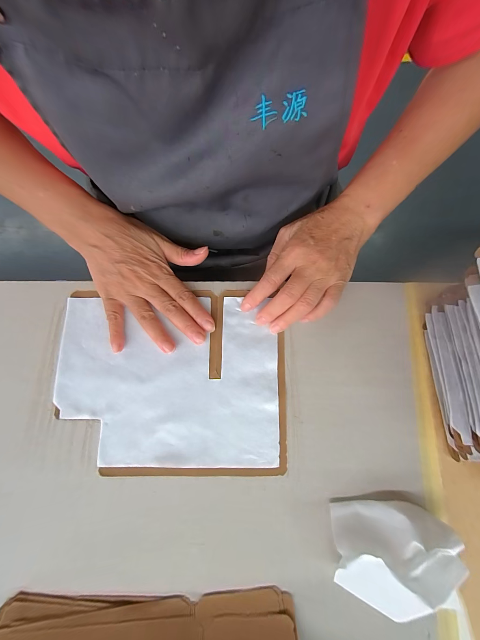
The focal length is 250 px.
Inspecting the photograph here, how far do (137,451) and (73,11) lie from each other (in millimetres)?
318

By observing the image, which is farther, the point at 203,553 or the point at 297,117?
the point at 203,553

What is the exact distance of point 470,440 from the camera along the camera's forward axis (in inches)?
8.97

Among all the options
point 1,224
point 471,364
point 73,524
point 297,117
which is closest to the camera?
point 297,117

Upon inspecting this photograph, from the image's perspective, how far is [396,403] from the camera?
0.26 meters

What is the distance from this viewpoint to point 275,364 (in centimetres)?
27.3

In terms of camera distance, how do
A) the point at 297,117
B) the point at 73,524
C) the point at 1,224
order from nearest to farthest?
1. the point at 297,117
2. the point at 73,524
3. the point at 1,224

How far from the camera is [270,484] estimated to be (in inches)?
9.90

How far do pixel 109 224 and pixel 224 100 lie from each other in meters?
0.16

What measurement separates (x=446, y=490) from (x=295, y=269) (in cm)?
26.2

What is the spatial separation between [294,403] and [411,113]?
311mm

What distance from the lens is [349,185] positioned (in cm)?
26.4

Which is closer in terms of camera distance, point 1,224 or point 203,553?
point 203,553

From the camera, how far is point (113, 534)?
246 mm

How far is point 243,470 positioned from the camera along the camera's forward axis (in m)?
0.26

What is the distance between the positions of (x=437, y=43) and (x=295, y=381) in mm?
303

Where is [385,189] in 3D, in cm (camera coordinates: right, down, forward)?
(14.6, -13.0, 25.0)

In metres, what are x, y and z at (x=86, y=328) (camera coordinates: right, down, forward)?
(-0.176, 0.010, 0.287)

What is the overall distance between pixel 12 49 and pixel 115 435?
0.30 meters

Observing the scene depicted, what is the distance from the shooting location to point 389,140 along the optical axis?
0.840 ft

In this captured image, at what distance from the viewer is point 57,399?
269 mm

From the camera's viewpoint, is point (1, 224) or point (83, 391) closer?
point (83, 391)

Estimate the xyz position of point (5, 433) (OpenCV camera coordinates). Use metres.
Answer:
(-0.250, 0.121, 0.268)
